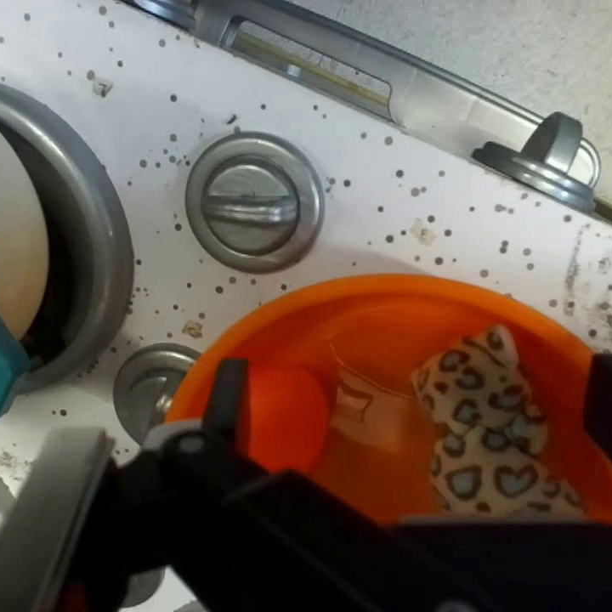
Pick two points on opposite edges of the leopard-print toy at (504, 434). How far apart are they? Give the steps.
Physical size ≈ 4.0 cm
Edge pixels: (430, 466), (546, 417)
Size in the image = √((546 − 430)² + (466 − 417)²) = 126 px
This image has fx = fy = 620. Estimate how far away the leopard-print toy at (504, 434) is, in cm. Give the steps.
Distance = focal length × physical size ÷ size in the image = 620 × 4.0 ÷ 126 = 19.7 cm
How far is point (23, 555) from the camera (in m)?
0.084
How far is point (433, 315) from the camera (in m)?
0.215
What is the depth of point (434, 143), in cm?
23.2
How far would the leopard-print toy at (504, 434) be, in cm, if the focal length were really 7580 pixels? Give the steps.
Distance = focal length × physical size ÷ size in the image = 7580 × 4.0 ÷ 126 = 240.6 cm
